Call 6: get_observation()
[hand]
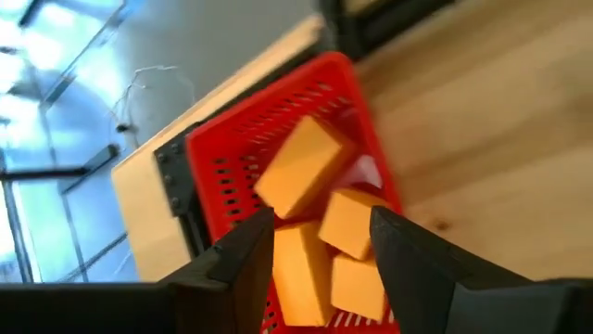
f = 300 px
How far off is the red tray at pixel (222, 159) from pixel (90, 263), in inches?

84.9

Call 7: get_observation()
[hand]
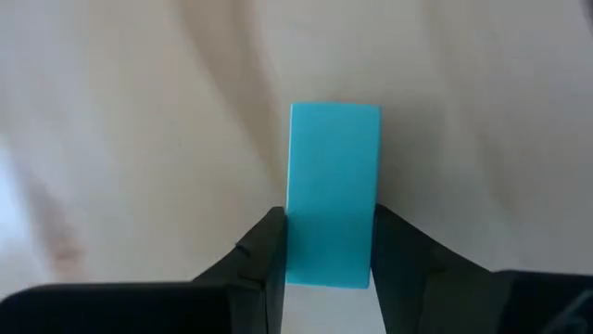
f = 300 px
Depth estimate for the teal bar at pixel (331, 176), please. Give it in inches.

3.6

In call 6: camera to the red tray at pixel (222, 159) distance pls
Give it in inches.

8.1

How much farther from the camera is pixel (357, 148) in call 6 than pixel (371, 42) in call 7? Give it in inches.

3.2

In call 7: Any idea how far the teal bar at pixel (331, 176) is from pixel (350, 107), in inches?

0.9

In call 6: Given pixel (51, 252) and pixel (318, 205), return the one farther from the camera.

pixel (51, 252)

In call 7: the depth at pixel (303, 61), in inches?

4.3

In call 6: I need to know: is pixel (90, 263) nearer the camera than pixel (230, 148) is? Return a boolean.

false

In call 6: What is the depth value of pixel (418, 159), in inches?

6.9

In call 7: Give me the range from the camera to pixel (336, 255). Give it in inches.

3.6

